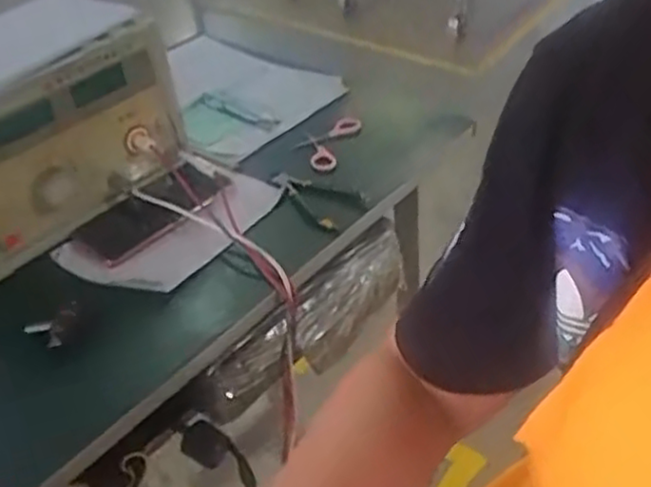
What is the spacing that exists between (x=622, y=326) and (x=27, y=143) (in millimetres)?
622

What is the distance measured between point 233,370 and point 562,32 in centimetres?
53.4

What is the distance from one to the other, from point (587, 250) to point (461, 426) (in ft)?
0.55

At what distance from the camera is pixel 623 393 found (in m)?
0.24

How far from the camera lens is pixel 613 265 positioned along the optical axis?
25.3 cm

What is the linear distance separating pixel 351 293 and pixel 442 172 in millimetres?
186

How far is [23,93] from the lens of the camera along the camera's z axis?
69.8 centimetres

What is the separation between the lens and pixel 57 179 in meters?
0.74

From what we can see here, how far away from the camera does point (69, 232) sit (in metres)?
0.78

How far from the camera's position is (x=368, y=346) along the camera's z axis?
0.86m

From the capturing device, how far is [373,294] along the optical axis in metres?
0.87

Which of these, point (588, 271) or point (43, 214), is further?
point (43, 214)

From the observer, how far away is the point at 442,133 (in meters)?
0.85

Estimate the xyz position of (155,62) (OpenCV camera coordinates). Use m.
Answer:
(-0.193, -0.207, 0.818)

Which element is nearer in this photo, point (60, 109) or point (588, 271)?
point (588, 271)

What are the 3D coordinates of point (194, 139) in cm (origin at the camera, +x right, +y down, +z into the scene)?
(-16.4, -13.0, 89.6)

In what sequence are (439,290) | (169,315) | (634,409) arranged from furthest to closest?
1. (169,315)
2. (439,290)
3. (634,409)

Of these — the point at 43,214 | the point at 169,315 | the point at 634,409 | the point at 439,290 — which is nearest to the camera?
the point at 634,409

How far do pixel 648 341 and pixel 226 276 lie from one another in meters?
0.52

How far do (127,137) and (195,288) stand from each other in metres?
0.22

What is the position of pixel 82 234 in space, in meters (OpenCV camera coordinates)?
(-0.262, -0.009, 0.777)

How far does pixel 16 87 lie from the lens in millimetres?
698

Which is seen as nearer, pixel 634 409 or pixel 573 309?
pixel 634 409
